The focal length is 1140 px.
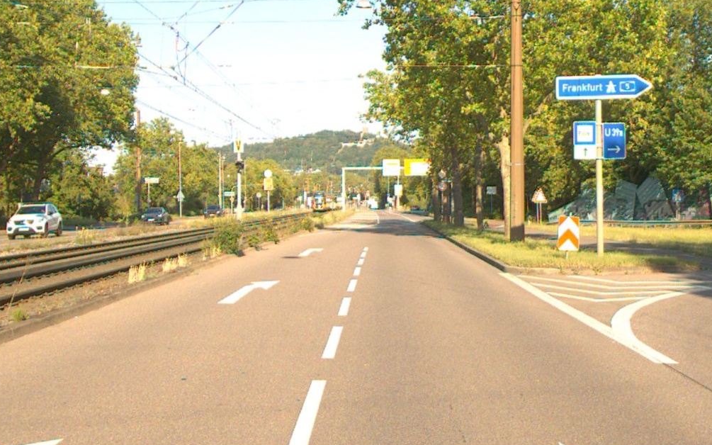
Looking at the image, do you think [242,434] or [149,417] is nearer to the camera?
[242,434]

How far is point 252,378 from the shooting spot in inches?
406

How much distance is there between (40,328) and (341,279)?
10709 millimetres

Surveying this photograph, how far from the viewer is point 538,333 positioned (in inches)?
558

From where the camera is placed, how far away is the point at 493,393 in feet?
31.3

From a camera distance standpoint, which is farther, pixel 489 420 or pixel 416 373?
pixel 416 373

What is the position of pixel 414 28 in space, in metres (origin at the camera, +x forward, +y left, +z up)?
(46.00, -2.38, 7.47)

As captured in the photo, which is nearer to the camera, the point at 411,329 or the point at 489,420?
the point at 489,420

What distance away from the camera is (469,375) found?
10.6 metres

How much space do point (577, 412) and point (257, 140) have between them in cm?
2853

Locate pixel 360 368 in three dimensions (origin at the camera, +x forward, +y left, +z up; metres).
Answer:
(10.95, -0.05, -1.32)

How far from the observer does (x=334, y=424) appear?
825 centimetres

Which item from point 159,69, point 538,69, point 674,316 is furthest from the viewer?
point 538,69

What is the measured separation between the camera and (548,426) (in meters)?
8.17

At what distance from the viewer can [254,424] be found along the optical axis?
323 inches

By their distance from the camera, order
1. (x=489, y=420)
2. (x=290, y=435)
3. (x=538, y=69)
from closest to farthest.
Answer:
(x=290, y=435)
(x=489, y=420)
(x=538, y=69)

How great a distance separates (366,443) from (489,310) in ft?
32.4

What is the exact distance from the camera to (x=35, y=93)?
7218 cm

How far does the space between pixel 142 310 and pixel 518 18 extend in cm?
3409

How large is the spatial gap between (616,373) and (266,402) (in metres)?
3.63

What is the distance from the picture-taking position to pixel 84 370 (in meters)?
10.8

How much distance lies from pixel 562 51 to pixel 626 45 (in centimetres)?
239

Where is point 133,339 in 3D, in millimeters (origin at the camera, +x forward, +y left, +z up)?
(13332, 2545, -1283)
